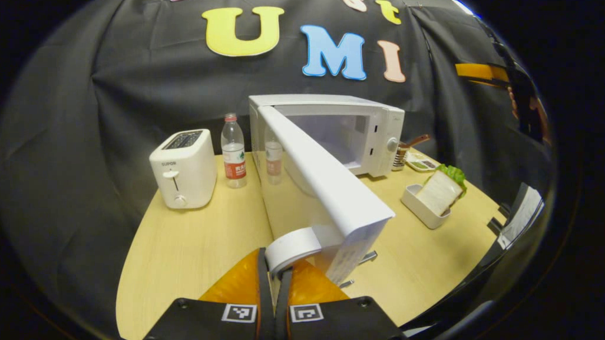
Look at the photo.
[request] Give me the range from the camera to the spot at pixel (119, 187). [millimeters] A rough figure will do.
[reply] 562 mm
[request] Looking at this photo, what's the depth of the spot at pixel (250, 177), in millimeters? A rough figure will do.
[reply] 593 mm
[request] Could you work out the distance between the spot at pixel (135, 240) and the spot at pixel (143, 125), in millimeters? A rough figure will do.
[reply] 529 mm
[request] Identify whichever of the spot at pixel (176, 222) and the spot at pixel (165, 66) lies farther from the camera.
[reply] The spot at pixel (165, 66)
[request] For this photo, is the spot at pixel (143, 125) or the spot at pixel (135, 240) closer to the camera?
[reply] The spot at pixel (135, 240)
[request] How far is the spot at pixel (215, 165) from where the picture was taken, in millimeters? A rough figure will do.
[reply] 566 mm
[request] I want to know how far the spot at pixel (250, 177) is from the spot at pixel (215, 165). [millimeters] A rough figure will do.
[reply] 125 mm
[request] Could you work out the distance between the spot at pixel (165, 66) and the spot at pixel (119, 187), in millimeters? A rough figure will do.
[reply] 660 mm
